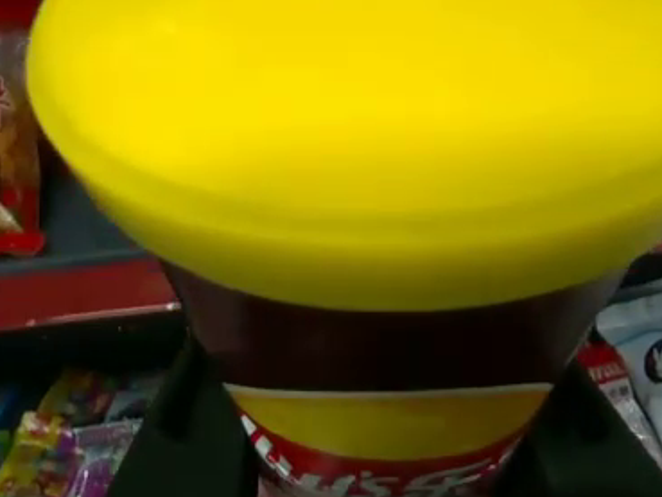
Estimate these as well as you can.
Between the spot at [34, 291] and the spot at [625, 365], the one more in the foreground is the spot at [34, 291].
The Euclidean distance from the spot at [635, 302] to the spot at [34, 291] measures 73 cm.
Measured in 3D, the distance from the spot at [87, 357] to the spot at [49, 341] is 6 cm.
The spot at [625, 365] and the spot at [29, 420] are 82 cm apart.
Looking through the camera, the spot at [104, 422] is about 80 cm away.
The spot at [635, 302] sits 79 cm from the camera.
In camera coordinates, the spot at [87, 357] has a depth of 91 cm.
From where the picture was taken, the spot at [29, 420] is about 82 cm away.
